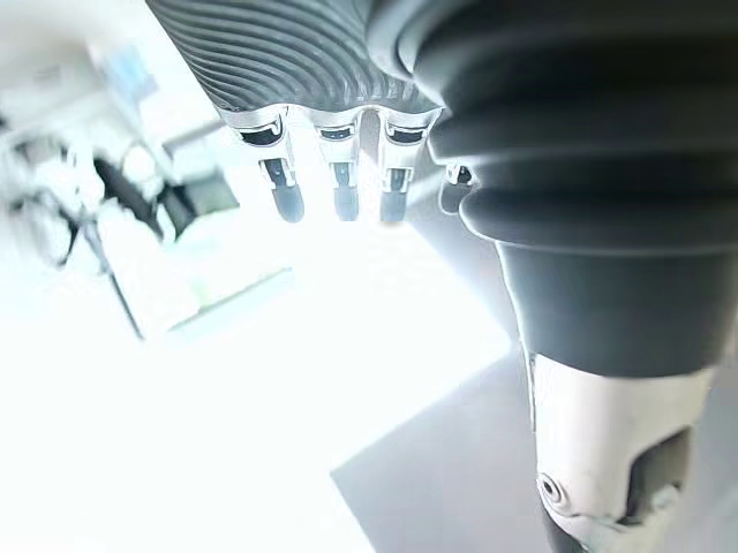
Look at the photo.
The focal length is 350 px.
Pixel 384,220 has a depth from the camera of 7 inches.
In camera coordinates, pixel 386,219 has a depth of 7 inches.
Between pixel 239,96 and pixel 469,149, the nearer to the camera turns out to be pixel 469,149.
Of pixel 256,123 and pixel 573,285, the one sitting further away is pixel 256,123.
